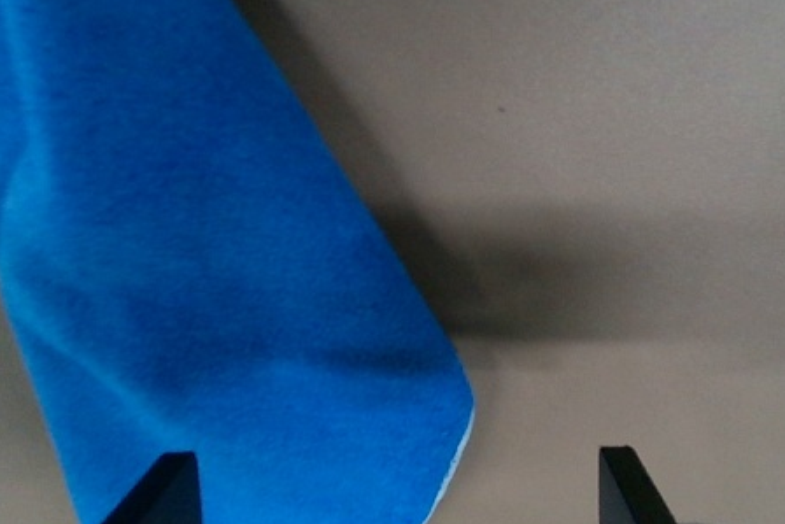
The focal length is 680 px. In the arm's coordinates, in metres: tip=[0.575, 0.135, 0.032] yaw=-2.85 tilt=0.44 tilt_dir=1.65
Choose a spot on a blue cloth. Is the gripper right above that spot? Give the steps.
Blue cloth: at (99, 137)
Spot straight below the gripper: (410, 414)
Error right in the image ≈ -0.065 m
Error up in the image ≈ 0.076 m
Image right, in the arm's axes = (cos(yaw), sin(yaw)) = (cos(-2.85), sin(-2.85)) = (-0.958, -0.287)
Image up, in the arm's axes = (-sin(yaw), cos(yaw)) = (0.287, -0.958)
Move = error right × image right + error up × image up = -0.065 × (-0.958, -0.287) + 0.076 × (0.287, -0.958) = (0.084, -0.054) m
Target = tip + move = (0.575, 0.135) + (0.084, -0.054) = (0.659, 0.081) m
Length of the move = √(0.084² + (-0.054)²) = 0.100 m
Lined up (within 0.02 m)? 0.100 ≥ 0.02, so no
